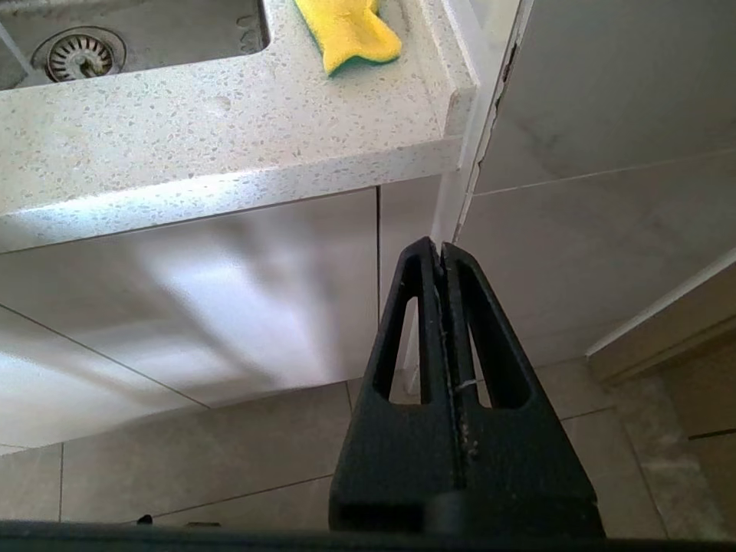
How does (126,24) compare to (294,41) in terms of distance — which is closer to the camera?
(294,41)

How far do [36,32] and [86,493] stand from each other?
0.956m

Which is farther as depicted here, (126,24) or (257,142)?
(126,24)

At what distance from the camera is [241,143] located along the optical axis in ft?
1.054

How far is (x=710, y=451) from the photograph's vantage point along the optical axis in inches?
38.68

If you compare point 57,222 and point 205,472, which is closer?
point 57,222

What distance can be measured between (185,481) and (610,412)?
3.276 feet

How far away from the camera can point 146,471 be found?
1.149m

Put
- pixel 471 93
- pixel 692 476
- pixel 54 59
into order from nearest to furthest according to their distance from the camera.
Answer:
pixel 471 93 < pixel 54 59 < pixel 692 476

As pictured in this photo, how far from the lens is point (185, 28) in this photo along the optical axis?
2.120ft

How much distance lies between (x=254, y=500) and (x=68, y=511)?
15.94 inches

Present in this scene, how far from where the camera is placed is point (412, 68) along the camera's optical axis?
34.2 centimetres

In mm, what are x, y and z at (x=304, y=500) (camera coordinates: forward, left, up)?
(1117, 142, -507)

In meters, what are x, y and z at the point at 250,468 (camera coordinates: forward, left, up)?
(1.148, 0.271, -0.444)

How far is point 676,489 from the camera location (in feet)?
3.433

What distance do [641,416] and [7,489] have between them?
57.43 inches

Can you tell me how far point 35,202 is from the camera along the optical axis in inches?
11.94

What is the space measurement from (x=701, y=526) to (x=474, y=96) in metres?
1.162

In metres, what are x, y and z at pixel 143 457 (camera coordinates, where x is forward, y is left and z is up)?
(1.162, 0.519, -0.421)

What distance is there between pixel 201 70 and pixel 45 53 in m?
0.431

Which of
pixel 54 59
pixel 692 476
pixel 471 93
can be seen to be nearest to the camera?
pixel 471 93

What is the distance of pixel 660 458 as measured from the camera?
3.532 ft

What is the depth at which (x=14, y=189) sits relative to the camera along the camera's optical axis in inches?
12.10
